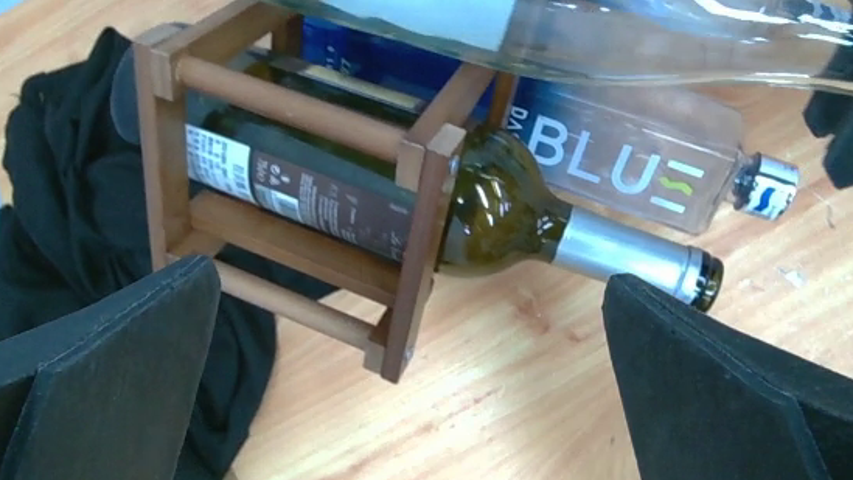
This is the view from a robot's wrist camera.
- Relative to where the hand is now, is the black cloth near [72, 221] left or right?
Options: left | right
- left
- Left or right: which way must the jaws travel to line up with the wine rack near [182, 55]?
Options: right | left
- left
- distance camera the wine rack near [182, 55]
Options: 46.8 centimetres | 14.0 centimetres | 25.6 centimetres
- 25.6 centimetres
- how far ahead of the gripper tips is the black cloth near [72, 221] along its axis
Options: 18.2 centimetres | 7.3 centimetres | 11.5 centimetres
- 18.2 centimetres
